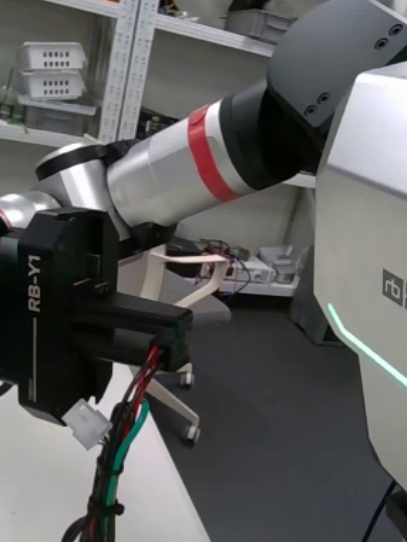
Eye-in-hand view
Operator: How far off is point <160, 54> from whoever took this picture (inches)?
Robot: 122.6 in.
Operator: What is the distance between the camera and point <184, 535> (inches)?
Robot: 24.6 in.
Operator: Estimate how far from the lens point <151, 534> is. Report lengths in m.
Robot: 0.616 m.
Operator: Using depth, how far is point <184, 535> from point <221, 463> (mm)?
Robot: 1548 mm.
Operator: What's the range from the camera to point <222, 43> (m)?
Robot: 2.871 m.
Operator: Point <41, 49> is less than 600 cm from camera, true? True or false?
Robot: True.
